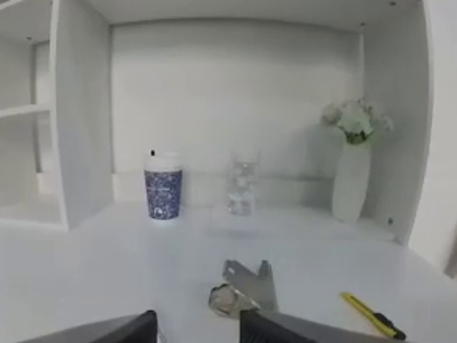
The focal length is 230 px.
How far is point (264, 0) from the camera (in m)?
0.418
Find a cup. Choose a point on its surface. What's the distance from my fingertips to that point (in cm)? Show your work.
Where the fingertips would meet: pixel (213, 306), depth: about 11.0 cm
Cup: pixel (162, 169), depth: about 45.6 cm
Forward = object depth - fingertip depth = 45.6 - 11.0 = 34.6 cm
Right of the fingertips: about -7.6 cm
Down from the fingertips: about -11.2 cm
Total distance = sqrt(forward^2 + right^2 + down^2) = sqrt(34.6^2 + (-7.6)^2 + (-11.2)^2) = 37.2 cm
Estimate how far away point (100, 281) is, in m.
0.298
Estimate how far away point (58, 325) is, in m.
0.214
